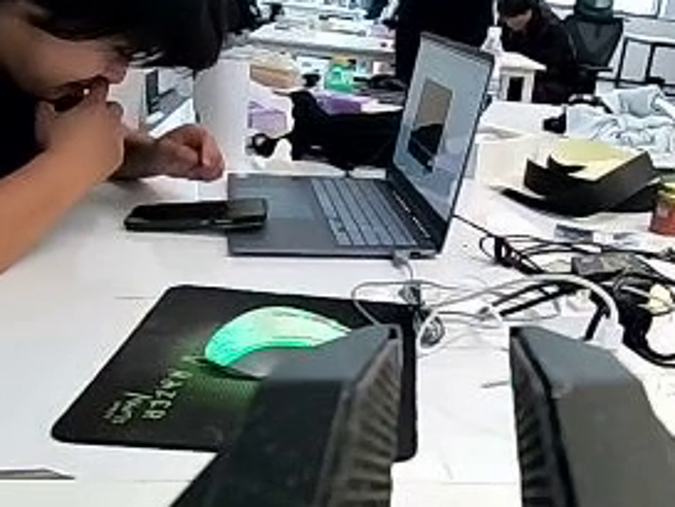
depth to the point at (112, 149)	900 mm.
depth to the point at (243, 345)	606 mm.
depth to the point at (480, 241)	963 mm.
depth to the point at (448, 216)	891 mm.
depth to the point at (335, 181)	1156 mm.
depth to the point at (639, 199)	1136 mm.
